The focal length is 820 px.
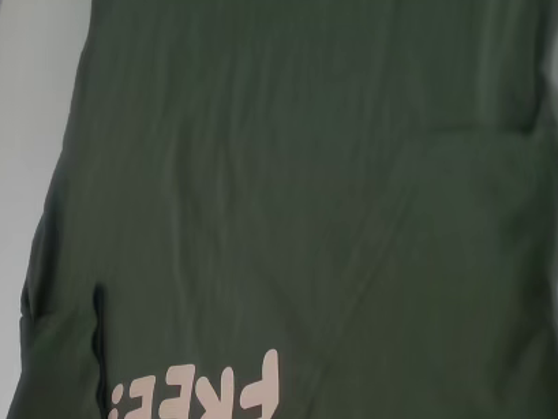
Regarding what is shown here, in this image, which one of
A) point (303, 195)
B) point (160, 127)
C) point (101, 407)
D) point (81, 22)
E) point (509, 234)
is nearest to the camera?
point (509, 234)

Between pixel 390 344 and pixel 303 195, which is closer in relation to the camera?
pixel 390 344

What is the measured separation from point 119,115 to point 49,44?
0.280 m

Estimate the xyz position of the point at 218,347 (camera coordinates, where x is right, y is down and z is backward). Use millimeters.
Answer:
(-33, 77, -455)

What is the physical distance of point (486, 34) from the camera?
1.236ft

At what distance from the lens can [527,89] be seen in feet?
1.132

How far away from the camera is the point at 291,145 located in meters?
0.470

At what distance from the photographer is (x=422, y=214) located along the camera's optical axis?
36.7cm

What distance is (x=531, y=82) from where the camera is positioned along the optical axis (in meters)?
0.345

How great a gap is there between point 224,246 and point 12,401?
0.252 m

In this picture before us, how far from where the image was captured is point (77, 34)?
0.847 metres

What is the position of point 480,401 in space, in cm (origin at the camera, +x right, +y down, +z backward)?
(7.5, 7.1, -30.6)

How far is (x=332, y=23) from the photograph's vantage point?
1.580 ft

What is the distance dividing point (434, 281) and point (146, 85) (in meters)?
0.381

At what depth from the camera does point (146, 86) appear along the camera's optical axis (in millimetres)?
660

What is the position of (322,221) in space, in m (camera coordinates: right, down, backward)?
(0.022, 0.006, -0.423)

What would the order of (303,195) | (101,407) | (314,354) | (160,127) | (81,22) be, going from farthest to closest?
(81,22)
(160,127)
(101,407)
(303,195)
(314,354)

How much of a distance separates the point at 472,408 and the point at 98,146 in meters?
0.463

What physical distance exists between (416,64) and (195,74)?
0.230 metres

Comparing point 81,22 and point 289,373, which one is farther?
point 81,22

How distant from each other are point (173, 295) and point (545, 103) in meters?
0.264

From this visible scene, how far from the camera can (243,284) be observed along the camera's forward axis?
45.8cm

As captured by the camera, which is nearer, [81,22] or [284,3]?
[284,3]
